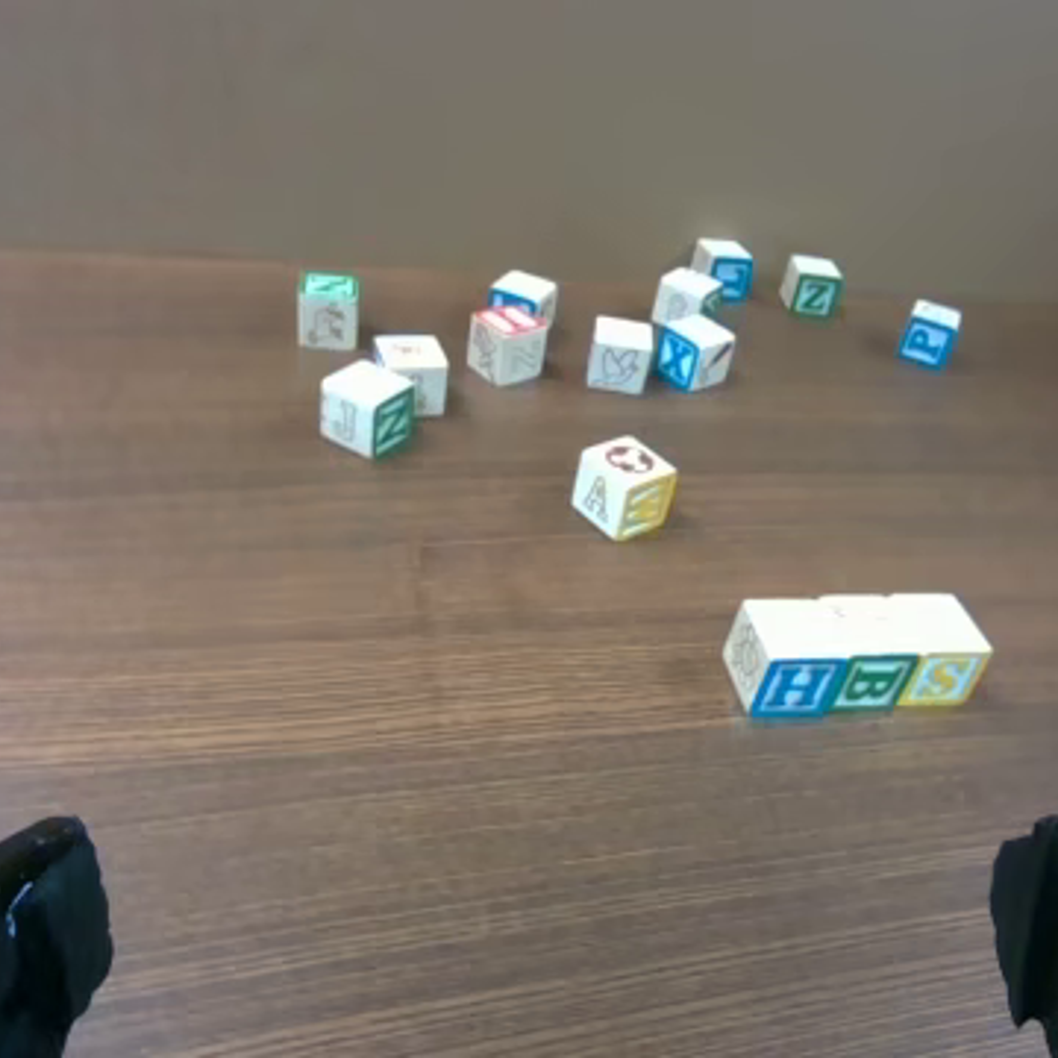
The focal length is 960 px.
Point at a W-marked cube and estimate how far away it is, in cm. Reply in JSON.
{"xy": [324, 292], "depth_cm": 48.9}
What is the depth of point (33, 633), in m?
0.318
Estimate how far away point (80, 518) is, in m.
0.368
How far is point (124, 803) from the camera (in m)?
0.273
